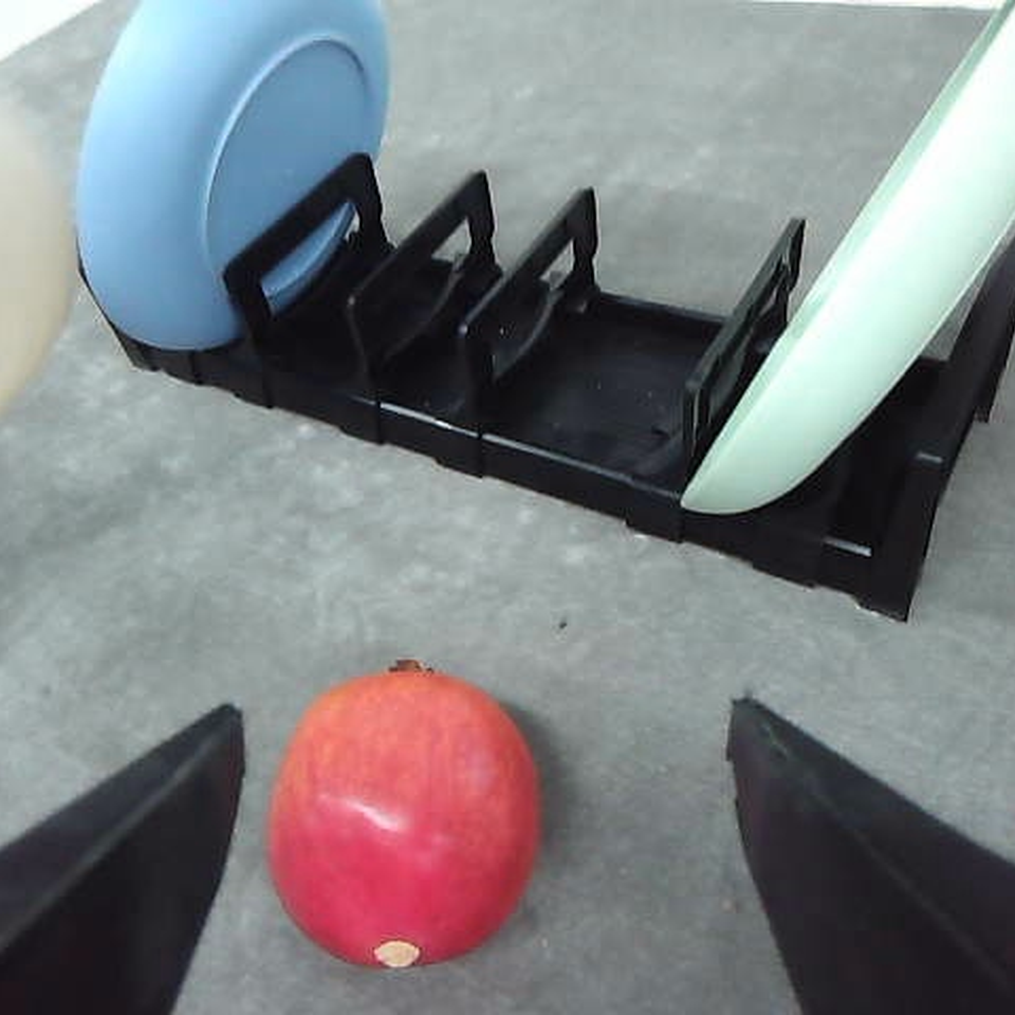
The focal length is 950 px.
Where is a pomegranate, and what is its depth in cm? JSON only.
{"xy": [404, 815], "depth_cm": 24.4}
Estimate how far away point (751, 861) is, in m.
0.116
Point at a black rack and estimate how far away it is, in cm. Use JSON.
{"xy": [593, 402], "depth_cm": 42.0}
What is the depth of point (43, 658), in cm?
38.7
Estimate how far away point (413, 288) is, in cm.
48.4
